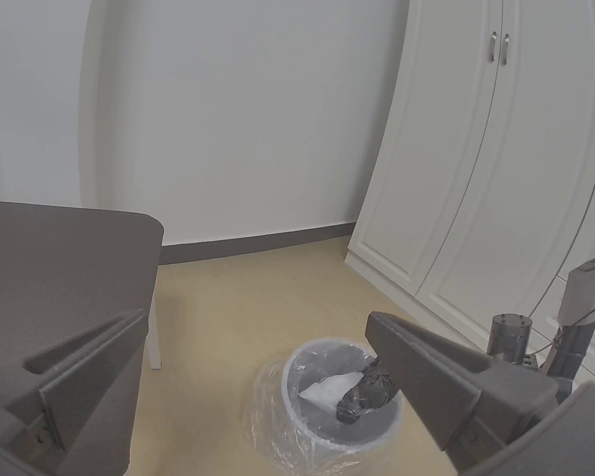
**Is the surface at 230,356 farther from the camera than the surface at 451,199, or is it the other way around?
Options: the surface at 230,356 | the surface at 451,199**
the surface at 451,199

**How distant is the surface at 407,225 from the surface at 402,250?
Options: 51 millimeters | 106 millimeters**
106 millimeters

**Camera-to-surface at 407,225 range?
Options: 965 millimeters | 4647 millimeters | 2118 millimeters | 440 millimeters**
965 millimeters

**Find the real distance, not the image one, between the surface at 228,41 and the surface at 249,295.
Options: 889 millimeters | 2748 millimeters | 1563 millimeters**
889 millimeters

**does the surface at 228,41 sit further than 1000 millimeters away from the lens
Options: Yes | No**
No

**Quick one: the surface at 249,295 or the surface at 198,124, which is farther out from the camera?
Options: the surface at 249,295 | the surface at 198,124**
the surface at 249,295

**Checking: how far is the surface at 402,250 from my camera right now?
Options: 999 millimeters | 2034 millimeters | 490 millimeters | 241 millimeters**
999 millimeters

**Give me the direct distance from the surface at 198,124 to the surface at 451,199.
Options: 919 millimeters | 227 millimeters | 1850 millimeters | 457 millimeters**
919 millimeters

